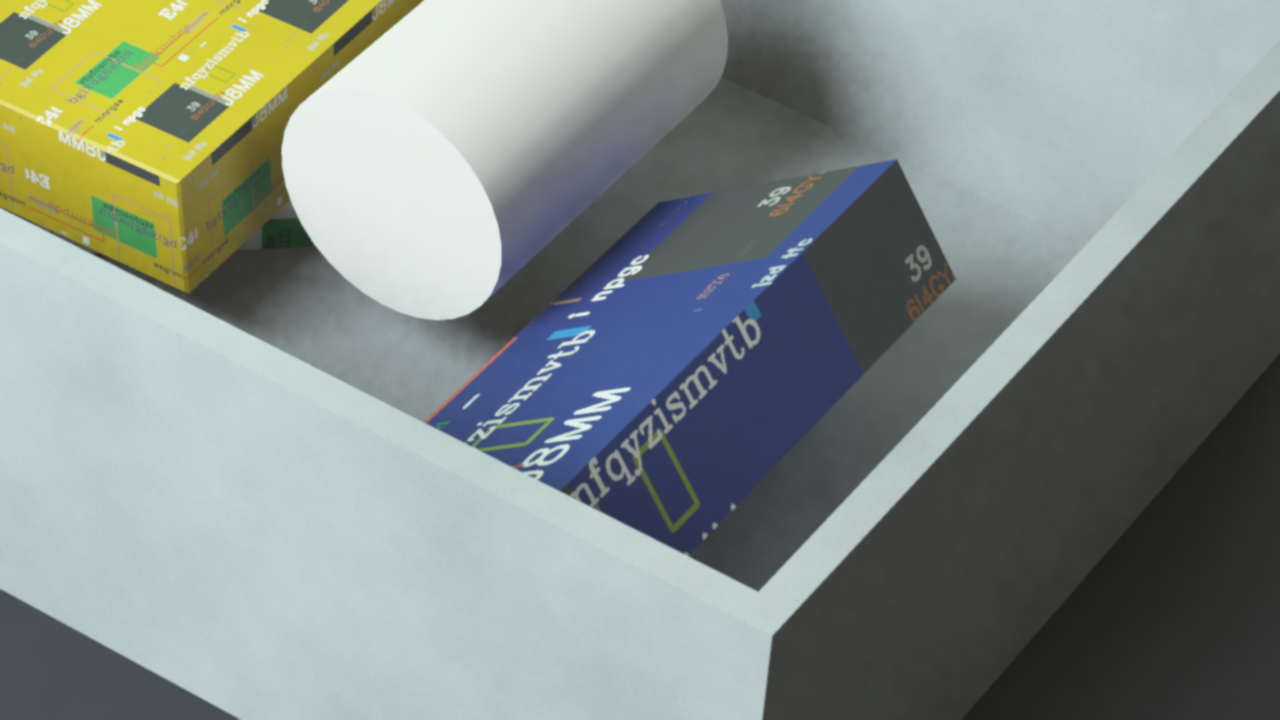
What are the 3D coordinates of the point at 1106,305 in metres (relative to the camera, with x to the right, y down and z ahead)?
(0.115, -0.013, 1.177)

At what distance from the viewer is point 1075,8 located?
131.1cm

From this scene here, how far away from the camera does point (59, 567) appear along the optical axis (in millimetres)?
1211

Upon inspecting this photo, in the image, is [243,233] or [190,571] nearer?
[190,571]

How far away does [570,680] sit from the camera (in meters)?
1.12

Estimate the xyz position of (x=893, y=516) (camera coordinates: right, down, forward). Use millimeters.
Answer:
(59, 36, 1106)

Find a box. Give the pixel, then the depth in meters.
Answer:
(706, 346), 1.192 meters

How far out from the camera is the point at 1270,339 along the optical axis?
4.326 ft

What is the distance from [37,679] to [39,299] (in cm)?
11.0

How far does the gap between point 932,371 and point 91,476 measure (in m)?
0.25

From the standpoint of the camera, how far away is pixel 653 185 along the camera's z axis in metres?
1.36

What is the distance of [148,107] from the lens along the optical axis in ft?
4.17

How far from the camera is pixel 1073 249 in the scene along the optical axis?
4.447 feet

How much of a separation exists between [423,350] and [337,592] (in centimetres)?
16.6

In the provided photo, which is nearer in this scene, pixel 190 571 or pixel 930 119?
pixel 190 571

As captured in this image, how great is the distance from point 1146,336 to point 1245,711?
10.1 centimetres

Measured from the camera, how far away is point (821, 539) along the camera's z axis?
109.2cm
